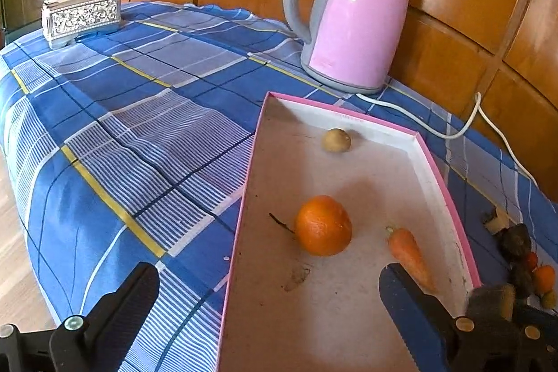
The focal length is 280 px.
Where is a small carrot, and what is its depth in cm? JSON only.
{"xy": [410, 257], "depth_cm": 18.4}
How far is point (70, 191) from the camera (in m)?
0.188
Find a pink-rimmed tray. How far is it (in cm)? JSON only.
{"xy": [316, 343], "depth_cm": 14.5}
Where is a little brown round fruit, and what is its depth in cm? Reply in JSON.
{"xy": [336, 139], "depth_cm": 25.9}
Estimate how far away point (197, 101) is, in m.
0.302
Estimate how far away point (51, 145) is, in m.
0.215
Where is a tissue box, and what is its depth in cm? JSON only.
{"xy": [82, 14], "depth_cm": 37.2}
